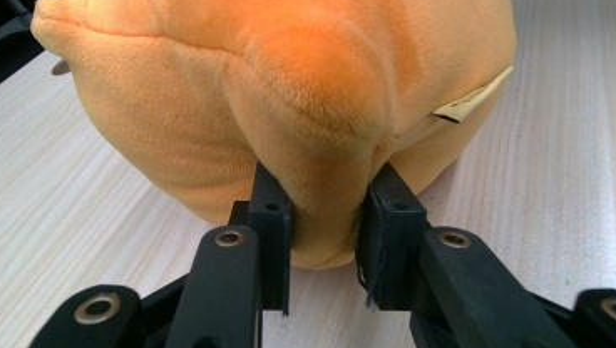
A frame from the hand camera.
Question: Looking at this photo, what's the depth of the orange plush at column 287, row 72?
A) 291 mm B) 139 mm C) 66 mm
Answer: C)

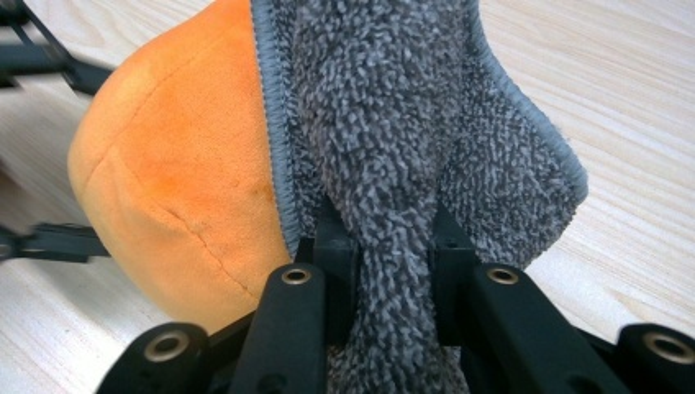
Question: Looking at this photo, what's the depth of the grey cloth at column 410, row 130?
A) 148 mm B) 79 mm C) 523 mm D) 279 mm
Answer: B)

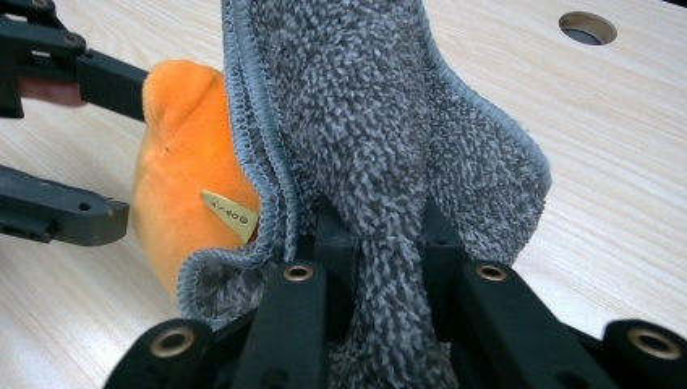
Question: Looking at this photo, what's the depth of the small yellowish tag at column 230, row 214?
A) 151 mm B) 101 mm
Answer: B)

